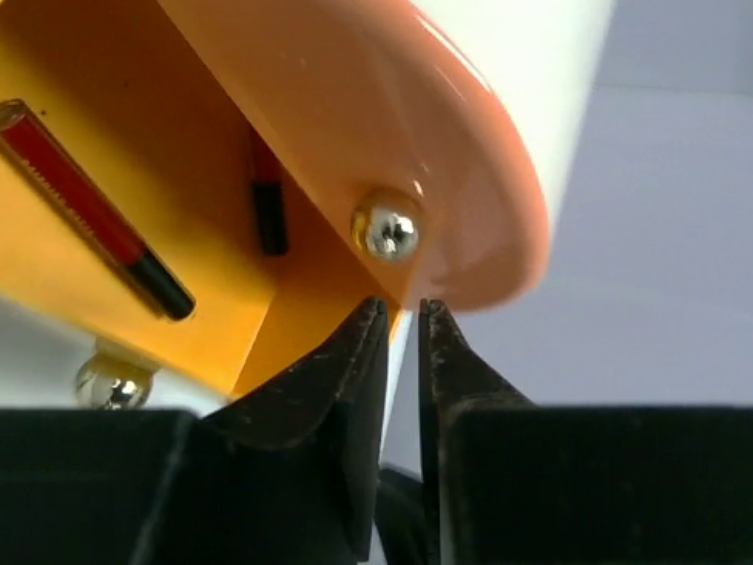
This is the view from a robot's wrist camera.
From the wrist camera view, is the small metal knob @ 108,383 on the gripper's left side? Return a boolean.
True
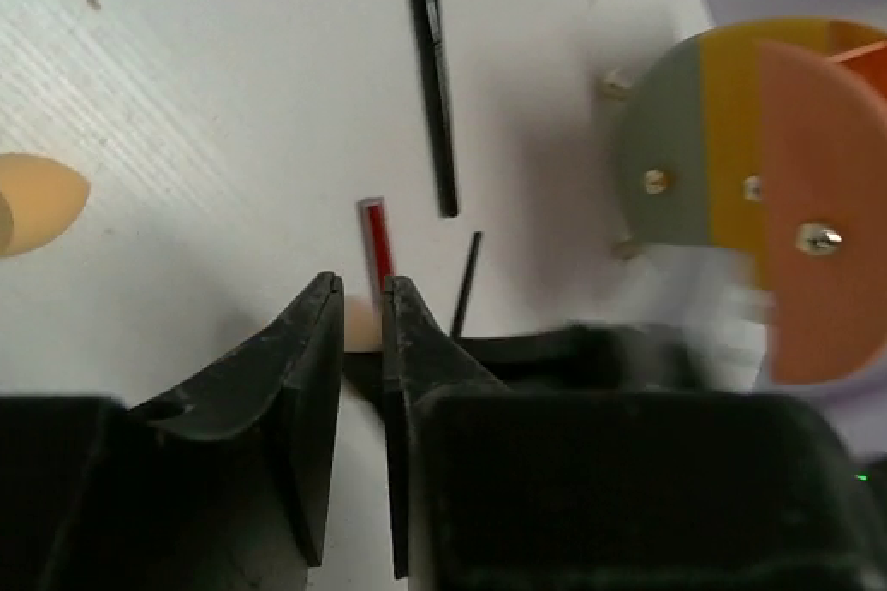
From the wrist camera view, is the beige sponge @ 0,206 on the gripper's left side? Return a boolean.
True
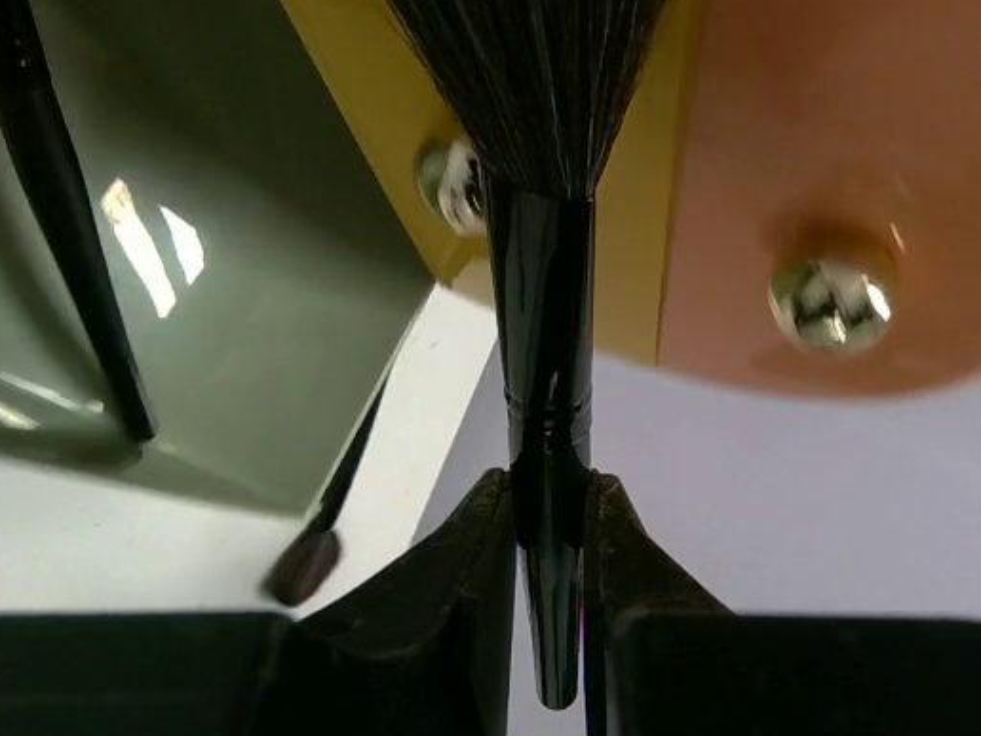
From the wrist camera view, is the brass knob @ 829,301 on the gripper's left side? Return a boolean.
False
